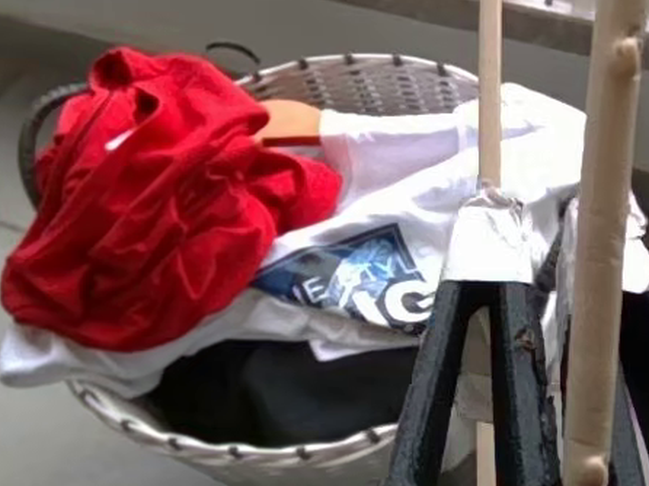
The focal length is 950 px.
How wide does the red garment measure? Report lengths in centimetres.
20.3 cm

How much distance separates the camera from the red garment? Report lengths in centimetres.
59.1 cm

